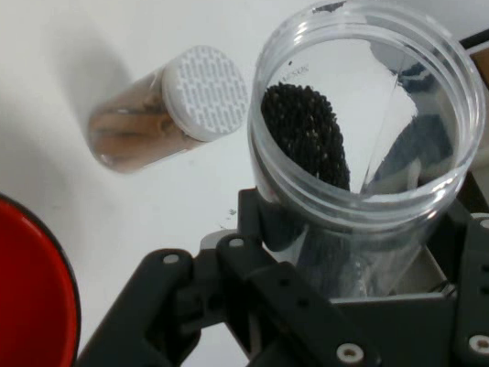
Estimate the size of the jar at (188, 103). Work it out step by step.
Physical span ≈ 12.8 cm
Edge pixels: (99, 160), (239, 72)
Span in the image = √((239 - 99)² + (160 - 72)²) = 165 px
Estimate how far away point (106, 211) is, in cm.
42.3
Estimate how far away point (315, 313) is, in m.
0.10
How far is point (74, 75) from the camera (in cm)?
43.4
